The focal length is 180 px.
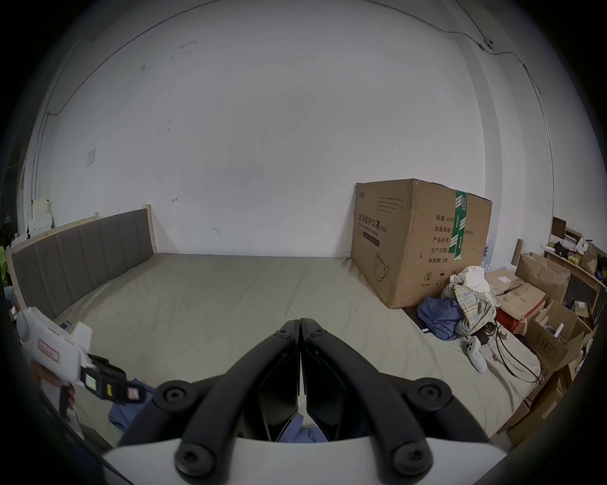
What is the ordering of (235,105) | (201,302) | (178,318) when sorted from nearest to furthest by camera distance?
(178,318) < (201,302) < (235,105)

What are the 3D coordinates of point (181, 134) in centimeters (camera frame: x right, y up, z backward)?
(-86.3, 77.0, -92.1)

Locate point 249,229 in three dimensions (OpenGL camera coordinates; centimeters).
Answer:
(-35.4, 8.7, -114.2)

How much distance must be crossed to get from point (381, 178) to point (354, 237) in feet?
1.451

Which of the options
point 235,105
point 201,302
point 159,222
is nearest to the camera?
point 201,302

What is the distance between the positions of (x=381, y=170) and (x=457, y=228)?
26.95 inches

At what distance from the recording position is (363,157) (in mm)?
1042

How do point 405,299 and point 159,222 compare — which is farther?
point 159,222

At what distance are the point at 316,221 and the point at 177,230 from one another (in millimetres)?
1015

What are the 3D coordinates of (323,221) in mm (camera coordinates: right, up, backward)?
(127, 138, -1153)

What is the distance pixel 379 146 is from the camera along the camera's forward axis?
1.023 metres

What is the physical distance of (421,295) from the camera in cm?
61.9

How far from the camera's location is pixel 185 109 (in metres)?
0.866

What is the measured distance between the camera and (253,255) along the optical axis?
3.794ft

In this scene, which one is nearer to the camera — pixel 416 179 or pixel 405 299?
pixel 416 179

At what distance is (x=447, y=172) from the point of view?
1.074 meters

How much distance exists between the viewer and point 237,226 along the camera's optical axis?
1.132m

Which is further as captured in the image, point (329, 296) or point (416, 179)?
point (329, 296)

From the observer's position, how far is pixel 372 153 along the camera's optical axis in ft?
3.397

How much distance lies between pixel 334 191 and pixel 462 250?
0.803 m

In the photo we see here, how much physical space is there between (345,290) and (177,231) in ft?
3.941

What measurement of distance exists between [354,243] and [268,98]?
1.110m

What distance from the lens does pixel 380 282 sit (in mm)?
737
